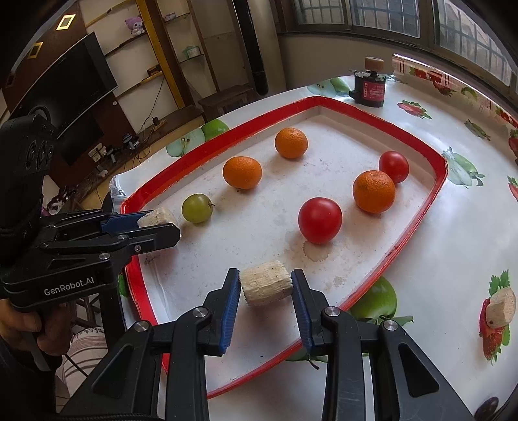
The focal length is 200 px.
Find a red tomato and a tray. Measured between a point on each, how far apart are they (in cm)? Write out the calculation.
Red tomato: pixel (320, 214), depth ≈ 13.0 cm
Tray: pixel (252, 227), depth ≈ 16.6 cm
Offset in the image plane ≈ 4.9 cm
Depth offset = 16.6 − 13.0 = 3.6 cm
Straight-line distance = √(offset in the image plane² + depth offset²) = √(4.9² + 3.6²) = 6.1 cm
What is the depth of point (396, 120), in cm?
23.6
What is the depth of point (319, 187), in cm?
17.8
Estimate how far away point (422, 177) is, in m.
0.16
